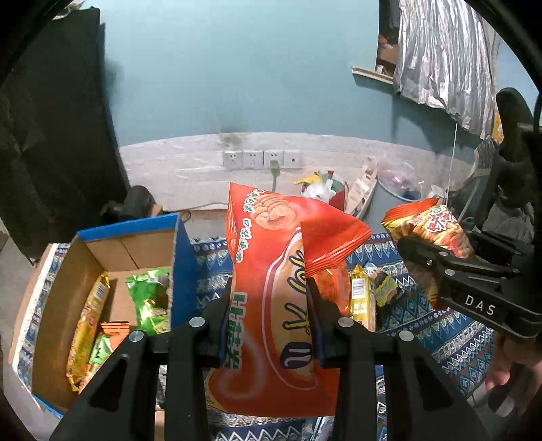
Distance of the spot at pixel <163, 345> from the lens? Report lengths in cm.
Roughly 6.6 centimeters
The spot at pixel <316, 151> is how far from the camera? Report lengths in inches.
Roughly 31.8 inches
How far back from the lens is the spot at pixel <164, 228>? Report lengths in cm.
Roughly 28.1 centimeters
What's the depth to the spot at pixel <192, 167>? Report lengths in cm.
Roughly 80.7 centimeters
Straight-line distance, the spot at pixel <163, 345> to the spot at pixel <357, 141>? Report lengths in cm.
Roughly 91.9 centimeters
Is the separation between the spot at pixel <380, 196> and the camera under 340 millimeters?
No
